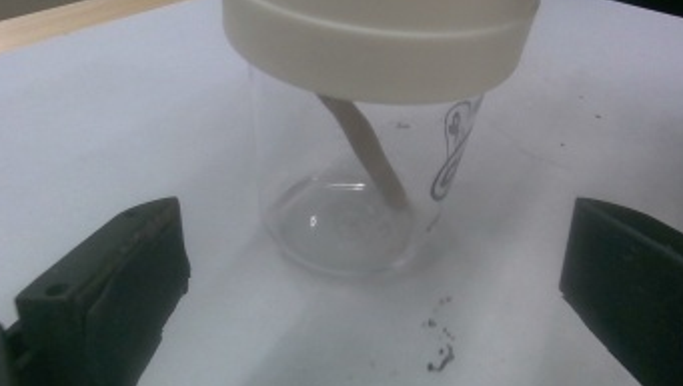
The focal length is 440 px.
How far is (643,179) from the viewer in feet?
0.76

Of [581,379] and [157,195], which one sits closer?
[581,379]

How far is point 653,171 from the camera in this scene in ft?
0.78

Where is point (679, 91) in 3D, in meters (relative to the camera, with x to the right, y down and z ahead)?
(0.236, -0.071, 0.308)

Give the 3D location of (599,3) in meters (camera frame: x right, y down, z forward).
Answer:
(0.256, -0.189, 0.434)

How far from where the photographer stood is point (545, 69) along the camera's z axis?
1.032ft

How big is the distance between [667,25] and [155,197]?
0.47 metres

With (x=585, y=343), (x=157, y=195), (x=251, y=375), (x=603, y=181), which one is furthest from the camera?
(x=603, y=181)

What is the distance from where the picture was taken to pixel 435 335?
153 mm

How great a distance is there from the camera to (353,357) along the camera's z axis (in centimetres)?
14.4

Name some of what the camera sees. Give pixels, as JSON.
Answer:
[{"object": "brownish straw", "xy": [365, 151]}]

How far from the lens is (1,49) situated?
304mm

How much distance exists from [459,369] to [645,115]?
0.763 ft

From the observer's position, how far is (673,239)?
7.5 centimetres

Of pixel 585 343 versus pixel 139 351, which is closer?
pixel 139 351

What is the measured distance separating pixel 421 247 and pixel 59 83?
221 millimetres

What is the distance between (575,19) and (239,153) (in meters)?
0.35

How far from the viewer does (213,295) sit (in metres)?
0.15
